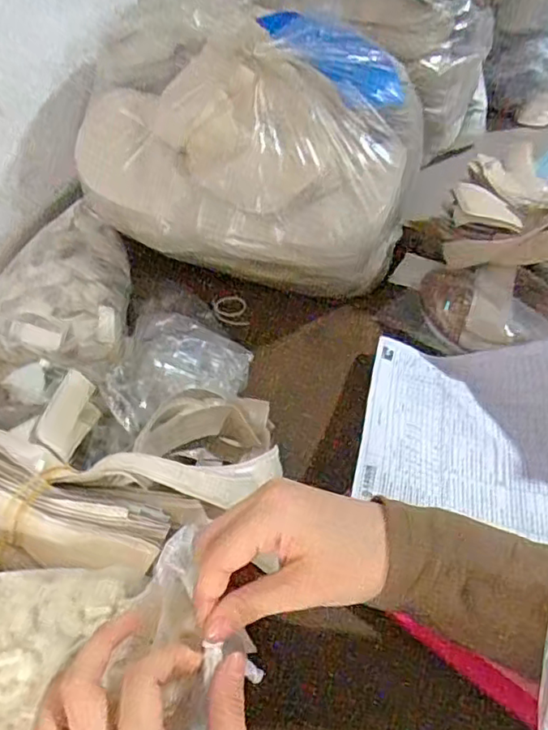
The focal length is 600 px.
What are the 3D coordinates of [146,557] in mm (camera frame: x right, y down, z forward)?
(-75, 113, 337)

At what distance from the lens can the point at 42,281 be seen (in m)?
0.522

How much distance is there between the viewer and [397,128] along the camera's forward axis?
1.723 feet

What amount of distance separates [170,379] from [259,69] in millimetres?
255

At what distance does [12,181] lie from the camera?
0.616 meters

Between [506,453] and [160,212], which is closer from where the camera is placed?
[506,453]

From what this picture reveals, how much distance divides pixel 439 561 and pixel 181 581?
138 millimetres

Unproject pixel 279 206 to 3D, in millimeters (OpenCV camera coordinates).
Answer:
(4, -127, 498)

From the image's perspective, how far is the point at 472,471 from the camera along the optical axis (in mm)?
441

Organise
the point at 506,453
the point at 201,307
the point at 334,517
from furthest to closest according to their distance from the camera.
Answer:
the point at 201,307 → the point at 506,453 → the point at 334,517

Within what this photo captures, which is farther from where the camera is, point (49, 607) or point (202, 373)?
point (202, 373)

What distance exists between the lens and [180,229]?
0.517 meters

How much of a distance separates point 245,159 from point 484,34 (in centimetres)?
35.5

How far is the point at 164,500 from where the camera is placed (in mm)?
366

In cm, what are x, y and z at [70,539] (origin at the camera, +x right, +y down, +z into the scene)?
(-12.2, 10.5, 34.7)

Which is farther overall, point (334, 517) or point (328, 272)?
point (328, 272)

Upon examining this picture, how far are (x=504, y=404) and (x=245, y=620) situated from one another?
31.5 centimetres

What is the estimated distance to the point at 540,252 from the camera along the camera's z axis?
1.775ft

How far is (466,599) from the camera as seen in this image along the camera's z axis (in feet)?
0.999

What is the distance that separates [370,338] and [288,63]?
0.790ft

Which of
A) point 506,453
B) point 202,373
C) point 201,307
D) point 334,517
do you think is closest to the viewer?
point 334,517

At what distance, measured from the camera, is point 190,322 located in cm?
52.6

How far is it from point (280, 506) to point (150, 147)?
0.354 metres
